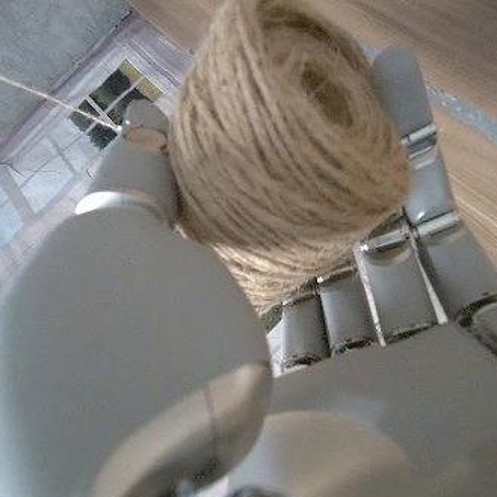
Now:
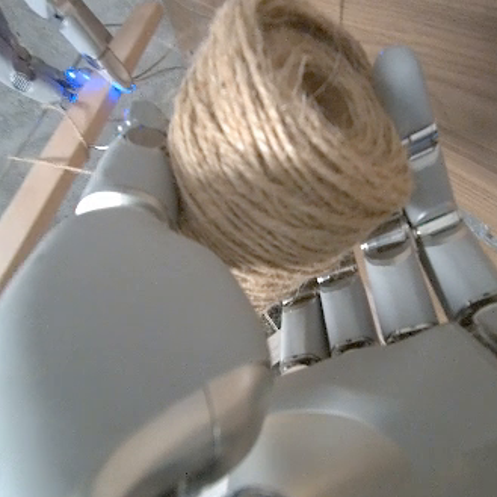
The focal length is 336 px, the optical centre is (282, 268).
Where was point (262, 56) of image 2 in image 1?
moved
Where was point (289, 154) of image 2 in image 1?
moved
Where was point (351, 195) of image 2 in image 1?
moved
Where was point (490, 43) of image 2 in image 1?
out of view
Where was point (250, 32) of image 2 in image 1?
moved
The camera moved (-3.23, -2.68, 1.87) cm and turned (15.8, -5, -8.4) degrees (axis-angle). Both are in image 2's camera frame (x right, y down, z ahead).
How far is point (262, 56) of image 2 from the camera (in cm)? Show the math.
Same point in image 1: it moved, so can't triangulate
Estimated depth ~ 7.6 cm
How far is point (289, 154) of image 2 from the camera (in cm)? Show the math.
Same point in image 1: it moved, so can't triangulate
Estimated depth ~ 7.6 cm
